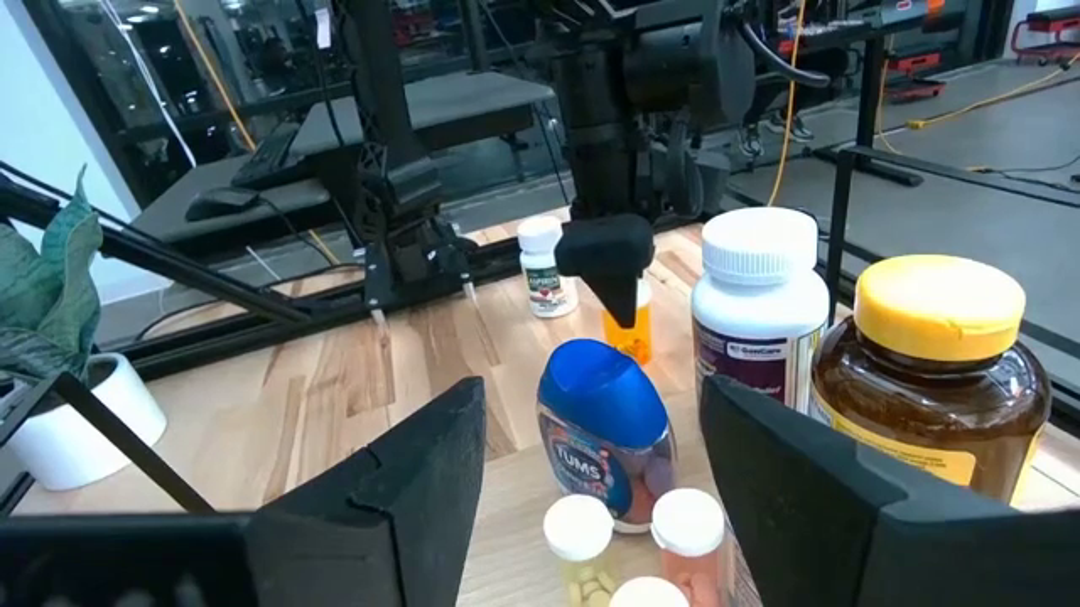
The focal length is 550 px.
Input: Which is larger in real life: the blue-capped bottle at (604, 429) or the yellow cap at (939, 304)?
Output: the blue-capped bottle
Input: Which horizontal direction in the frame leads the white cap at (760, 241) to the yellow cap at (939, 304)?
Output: right
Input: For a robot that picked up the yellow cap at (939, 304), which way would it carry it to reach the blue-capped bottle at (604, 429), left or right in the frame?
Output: left
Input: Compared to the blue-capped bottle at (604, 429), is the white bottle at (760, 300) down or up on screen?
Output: up
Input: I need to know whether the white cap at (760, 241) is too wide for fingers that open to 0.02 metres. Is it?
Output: yes
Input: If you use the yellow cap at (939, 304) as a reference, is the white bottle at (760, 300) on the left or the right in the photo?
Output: left
